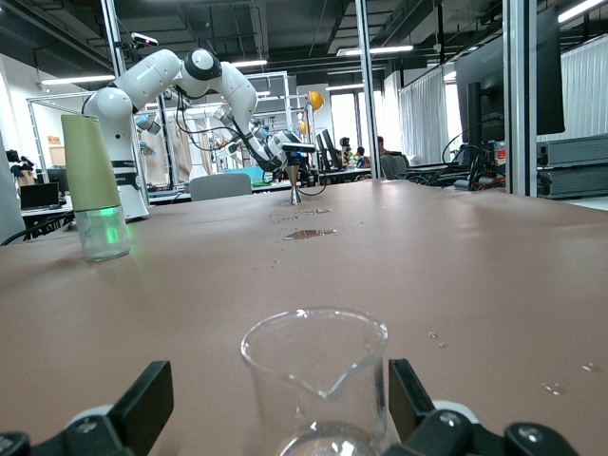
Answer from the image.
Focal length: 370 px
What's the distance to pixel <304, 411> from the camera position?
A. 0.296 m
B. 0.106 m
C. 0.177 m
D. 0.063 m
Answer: C
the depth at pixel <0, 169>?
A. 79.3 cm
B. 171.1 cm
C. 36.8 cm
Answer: B
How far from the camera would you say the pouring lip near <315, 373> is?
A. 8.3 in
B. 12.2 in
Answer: A
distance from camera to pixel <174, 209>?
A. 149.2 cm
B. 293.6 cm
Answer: A
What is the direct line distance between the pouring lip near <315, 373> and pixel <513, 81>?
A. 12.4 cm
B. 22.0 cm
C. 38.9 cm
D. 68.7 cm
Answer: D
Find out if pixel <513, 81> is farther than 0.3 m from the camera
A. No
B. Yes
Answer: B
